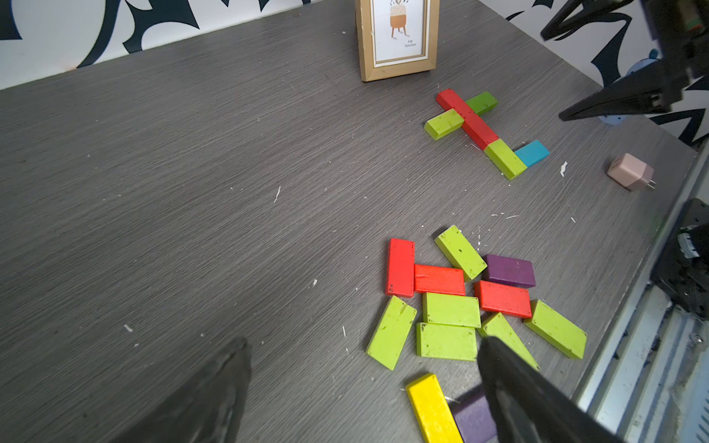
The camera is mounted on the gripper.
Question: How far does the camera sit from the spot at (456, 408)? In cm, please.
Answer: 23.2

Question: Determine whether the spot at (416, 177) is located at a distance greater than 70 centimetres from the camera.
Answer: No

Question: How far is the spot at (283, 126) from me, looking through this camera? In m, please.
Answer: 0.367

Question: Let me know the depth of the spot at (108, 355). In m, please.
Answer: 0.224

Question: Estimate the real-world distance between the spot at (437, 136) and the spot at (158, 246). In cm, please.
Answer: 38.9

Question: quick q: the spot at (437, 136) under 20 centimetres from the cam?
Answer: No

